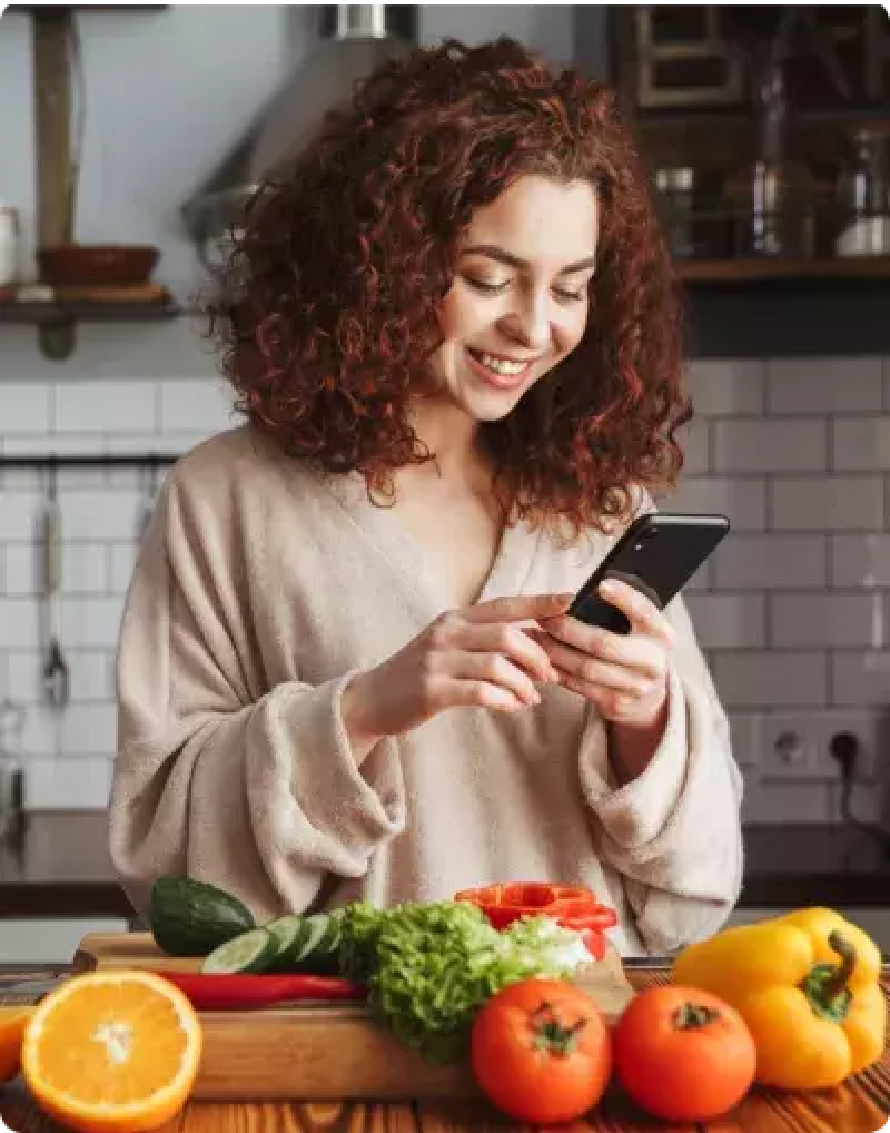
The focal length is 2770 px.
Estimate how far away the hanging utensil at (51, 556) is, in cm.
333.8
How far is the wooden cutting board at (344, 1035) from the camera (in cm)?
138.4
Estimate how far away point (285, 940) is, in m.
1.451
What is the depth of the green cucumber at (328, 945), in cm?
146.2
